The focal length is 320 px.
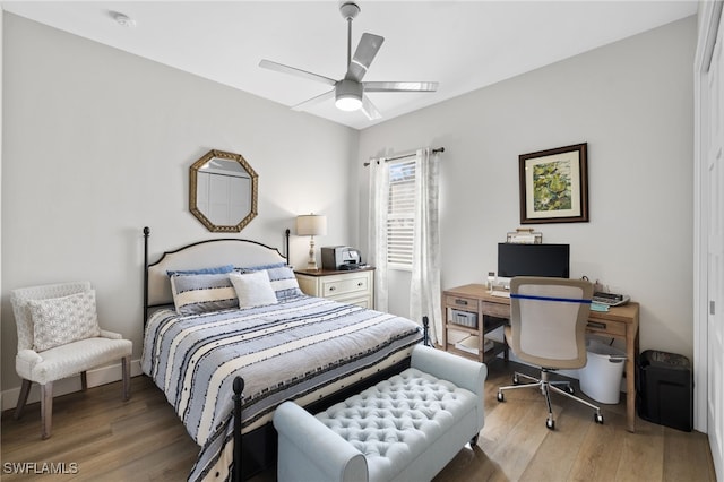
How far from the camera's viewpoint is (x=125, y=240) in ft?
9.43

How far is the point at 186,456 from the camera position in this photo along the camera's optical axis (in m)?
1.90

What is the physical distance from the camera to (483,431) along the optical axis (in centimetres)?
216

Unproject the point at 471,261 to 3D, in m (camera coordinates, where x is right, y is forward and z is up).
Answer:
(1.20, 3.57, -0.23)

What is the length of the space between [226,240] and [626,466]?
11.8ft

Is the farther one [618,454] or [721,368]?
[618,454]

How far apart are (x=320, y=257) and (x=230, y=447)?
9.91 feet

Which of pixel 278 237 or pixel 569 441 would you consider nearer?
pixel 569 441

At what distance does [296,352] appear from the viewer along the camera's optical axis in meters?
1.85

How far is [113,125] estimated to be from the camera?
2.79 m

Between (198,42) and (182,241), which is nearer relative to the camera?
(198,42)

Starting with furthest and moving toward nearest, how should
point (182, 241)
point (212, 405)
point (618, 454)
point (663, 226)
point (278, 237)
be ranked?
point (278, 237) → point (182, 241) → point (663, 226) → point (618, 454) → point (212, 405)

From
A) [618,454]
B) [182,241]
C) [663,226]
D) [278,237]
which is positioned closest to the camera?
[618,454]

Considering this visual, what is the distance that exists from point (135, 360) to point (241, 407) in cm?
209

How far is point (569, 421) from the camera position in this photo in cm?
226

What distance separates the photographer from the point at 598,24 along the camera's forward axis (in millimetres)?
2436

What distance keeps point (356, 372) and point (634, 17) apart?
3.20 meters

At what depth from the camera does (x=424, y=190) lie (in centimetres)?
385

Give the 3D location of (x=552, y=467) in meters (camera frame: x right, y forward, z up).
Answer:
(1.07, 1.82, -1.27)

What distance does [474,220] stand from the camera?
11.6 ft

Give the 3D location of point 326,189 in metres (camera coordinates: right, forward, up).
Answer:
(-0.49, 4.47, 0.71)

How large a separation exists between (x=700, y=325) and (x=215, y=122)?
14.3ft

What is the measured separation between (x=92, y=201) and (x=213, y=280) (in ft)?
3.79
